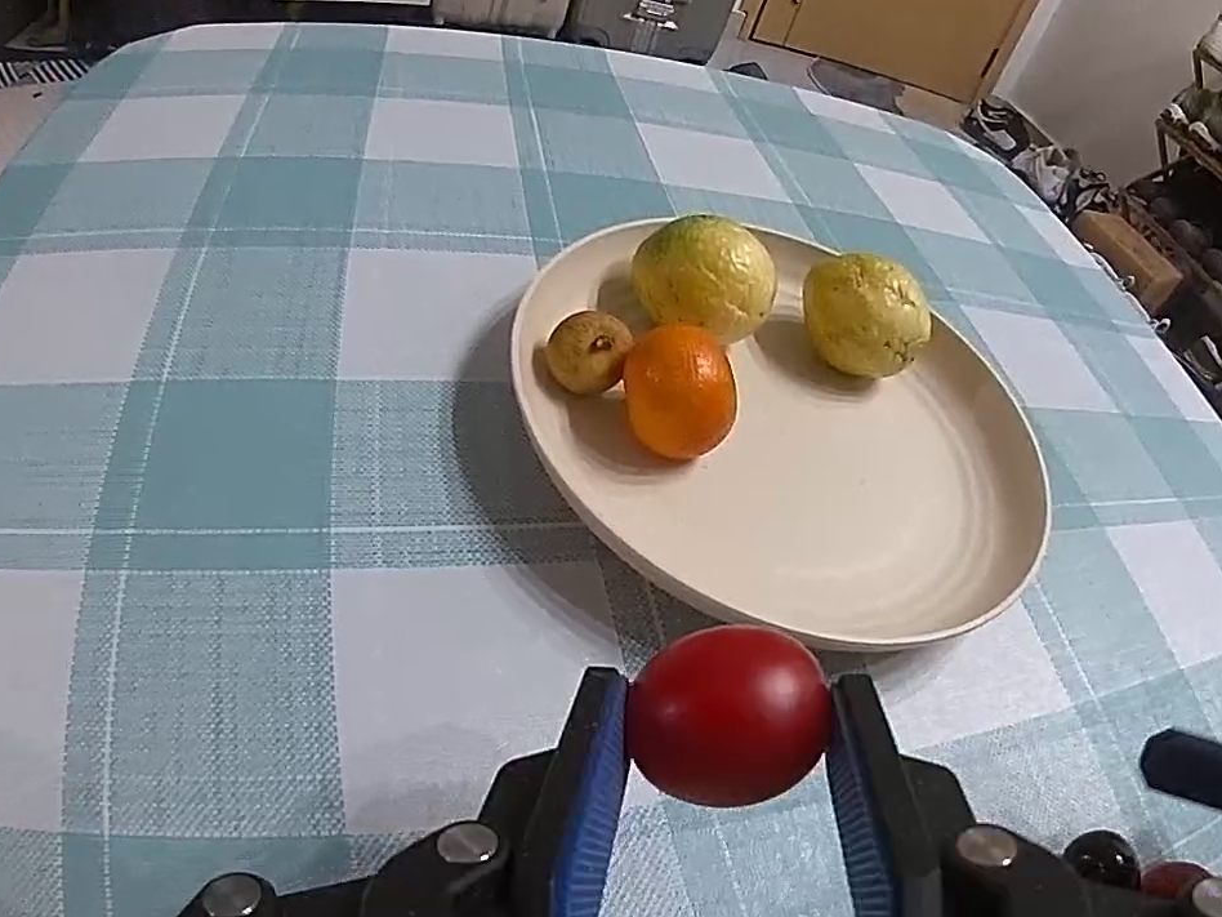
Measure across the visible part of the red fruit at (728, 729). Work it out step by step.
True size ≈ 3.1 cm
Edge pixels: (728, 626), (728, 808)
Size in the image = 808 - 626 = 182 px
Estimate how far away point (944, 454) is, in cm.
34.7
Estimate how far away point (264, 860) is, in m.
0.159
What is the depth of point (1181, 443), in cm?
45.9
